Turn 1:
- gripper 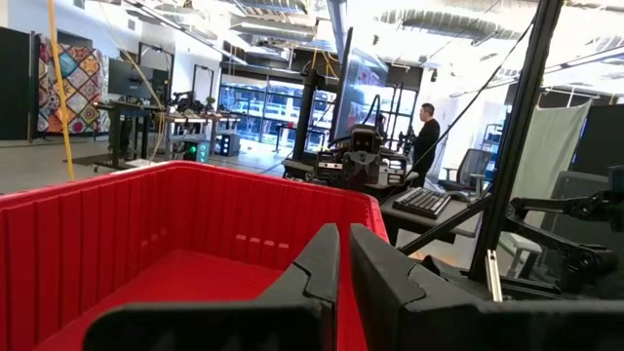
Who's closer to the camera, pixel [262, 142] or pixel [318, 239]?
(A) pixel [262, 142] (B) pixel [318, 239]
B
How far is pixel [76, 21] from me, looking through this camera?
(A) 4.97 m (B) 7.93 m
A
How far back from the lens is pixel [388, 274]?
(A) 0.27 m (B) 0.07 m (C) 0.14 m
B
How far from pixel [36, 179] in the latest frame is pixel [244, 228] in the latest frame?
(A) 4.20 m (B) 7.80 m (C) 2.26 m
A
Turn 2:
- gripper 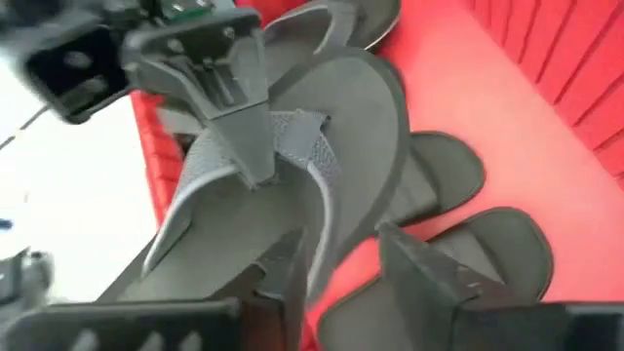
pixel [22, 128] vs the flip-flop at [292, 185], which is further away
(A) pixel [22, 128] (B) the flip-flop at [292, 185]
A
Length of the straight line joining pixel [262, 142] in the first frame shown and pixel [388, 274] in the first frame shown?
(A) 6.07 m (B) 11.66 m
A
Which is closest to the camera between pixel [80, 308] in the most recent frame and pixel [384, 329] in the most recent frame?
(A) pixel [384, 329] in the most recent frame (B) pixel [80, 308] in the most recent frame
B
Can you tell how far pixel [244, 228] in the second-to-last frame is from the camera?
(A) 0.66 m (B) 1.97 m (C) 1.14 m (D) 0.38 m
A
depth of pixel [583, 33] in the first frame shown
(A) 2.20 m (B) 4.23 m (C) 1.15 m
B
